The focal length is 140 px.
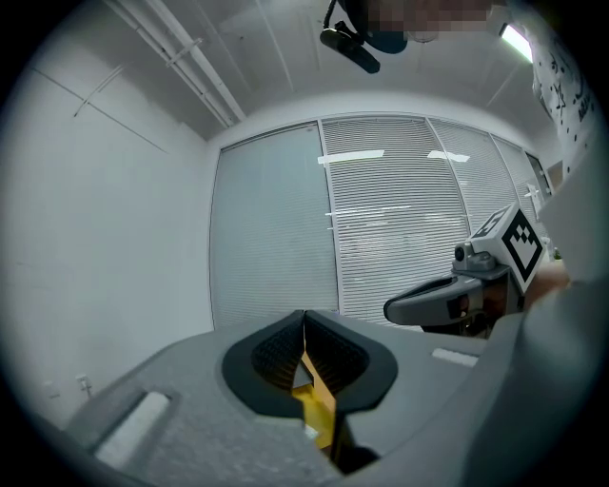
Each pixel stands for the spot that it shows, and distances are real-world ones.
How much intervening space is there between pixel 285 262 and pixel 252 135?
1.32 m

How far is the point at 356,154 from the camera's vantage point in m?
1.02

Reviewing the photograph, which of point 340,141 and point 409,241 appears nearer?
point 409,241

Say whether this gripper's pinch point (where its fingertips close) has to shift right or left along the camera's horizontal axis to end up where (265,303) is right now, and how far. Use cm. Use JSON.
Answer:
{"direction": "left", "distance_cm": 29.2}

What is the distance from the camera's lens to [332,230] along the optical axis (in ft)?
3.22

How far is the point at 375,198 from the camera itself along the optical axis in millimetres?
951

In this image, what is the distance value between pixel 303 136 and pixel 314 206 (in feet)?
2.38

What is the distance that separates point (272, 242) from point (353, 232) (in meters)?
0.58

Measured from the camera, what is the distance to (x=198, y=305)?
1054 millimetres

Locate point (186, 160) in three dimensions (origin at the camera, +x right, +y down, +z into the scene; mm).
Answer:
(-1229, -847, 1121)

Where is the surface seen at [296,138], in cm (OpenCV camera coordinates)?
(-7.2, -95.1, 115.4)

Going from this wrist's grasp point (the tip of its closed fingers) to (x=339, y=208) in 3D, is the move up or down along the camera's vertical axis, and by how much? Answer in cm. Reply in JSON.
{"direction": "up", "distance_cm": 28.7}

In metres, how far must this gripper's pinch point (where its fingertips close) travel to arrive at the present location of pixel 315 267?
0.87

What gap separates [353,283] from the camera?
90.7 centimetres

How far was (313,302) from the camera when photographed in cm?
93.7

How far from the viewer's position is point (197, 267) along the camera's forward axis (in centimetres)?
111.5

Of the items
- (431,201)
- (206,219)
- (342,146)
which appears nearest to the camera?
(431,201)

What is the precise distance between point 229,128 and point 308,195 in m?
1.39

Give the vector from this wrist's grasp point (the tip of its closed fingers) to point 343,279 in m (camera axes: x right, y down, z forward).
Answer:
(0.257, 0.199, 0.812)

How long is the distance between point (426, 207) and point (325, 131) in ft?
3.48

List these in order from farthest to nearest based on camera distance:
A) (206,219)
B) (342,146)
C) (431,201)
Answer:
(206,219)
(342,146)
(431,201)

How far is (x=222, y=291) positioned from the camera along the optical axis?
1.07 meters

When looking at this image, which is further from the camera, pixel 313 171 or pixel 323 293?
pixel 313 171

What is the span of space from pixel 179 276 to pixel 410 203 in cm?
195.8

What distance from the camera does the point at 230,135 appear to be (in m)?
1.31

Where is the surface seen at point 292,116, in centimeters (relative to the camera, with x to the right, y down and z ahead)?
(-11.9, -127.7, 118.7)

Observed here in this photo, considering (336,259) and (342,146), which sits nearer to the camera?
(336,259)
